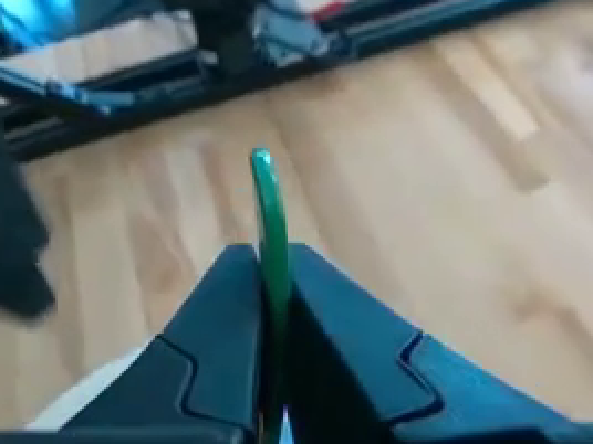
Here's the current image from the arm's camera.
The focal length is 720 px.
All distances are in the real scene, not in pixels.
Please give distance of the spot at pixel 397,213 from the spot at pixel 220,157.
Straight line: 158mm.
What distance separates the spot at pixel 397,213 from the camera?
That's 538mm.
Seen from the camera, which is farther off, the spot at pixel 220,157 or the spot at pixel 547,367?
The spot at pixel 220,157 is further.
